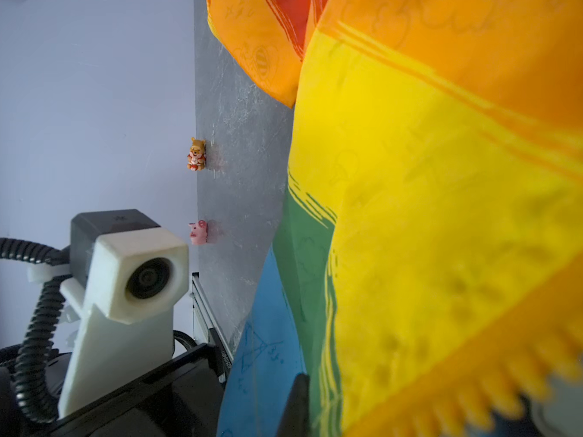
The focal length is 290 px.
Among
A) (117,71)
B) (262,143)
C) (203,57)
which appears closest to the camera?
(262,143)

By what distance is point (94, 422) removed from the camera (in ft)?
0.386

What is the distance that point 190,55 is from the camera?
634mm

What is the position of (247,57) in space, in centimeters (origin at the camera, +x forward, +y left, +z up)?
(22.2, 3.2, 11.4)

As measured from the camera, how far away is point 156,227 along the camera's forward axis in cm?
13.4

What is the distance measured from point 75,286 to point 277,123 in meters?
0.170

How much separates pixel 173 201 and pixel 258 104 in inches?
17.62

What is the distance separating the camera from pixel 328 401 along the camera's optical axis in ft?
0.225

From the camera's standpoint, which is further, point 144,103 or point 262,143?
point 144,103

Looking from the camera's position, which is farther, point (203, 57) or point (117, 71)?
point (117, 71)

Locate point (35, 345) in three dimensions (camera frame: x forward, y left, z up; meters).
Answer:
(0.133, 0.112, -0.052)

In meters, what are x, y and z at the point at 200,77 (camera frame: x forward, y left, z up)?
(0.537, 0.162, 0.238)

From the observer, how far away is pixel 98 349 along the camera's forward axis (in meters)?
0.127

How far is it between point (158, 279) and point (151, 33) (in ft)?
2.091

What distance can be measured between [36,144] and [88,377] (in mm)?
590

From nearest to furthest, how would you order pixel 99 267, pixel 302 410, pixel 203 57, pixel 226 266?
1. pixel 302 410
2. pixel 99 267
3. pixel 226 266
4. pixel 203 57

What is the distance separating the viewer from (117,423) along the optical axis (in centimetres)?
11.6

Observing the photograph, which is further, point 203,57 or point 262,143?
point 203,57

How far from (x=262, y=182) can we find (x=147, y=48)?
49.9 centimetres

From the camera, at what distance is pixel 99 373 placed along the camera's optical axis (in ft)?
0.427

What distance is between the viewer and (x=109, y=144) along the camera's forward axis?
593 millimetres

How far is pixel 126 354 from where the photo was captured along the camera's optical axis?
0.137 metres
